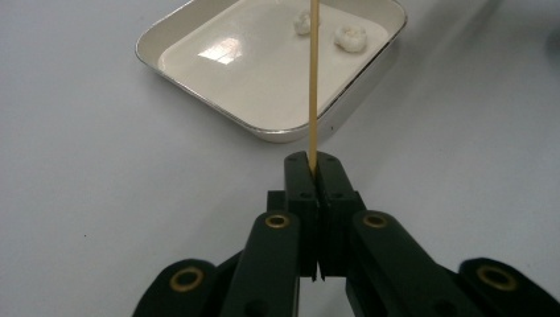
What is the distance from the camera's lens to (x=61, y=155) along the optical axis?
171 millimetres

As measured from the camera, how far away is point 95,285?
0.13 meters

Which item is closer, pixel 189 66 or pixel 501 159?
pixel 501 159

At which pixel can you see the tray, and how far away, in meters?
(198, 31), 0.228 meters

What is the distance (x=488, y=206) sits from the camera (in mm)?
134

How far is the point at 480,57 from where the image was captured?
190 millimetres

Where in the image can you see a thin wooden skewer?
[313,79]

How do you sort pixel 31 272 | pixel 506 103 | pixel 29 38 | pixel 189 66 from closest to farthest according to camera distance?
pixel 31 272 → pixel 506 103 → pixel 189 66 → pixel 29 38

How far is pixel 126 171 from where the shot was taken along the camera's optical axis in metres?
0.16

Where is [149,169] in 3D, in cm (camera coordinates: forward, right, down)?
(16.1, -7.3, 0.7)

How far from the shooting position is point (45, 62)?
0.735 ft

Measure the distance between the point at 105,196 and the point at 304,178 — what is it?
0.399 feet

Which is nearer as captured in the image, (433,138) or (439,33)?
(433,138)

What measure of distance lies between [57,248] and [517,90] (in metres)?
0.27

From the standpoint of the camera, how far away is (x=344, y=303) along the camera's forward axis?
0.381 feet

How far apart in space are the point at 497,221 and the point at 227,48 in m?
0.20

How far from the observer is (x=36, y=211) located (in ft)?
0.49

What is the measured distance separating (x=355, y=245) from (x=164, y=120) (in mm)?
151

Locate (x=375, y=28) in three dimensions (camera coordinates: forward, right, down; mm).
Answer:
(212, 72, -97)
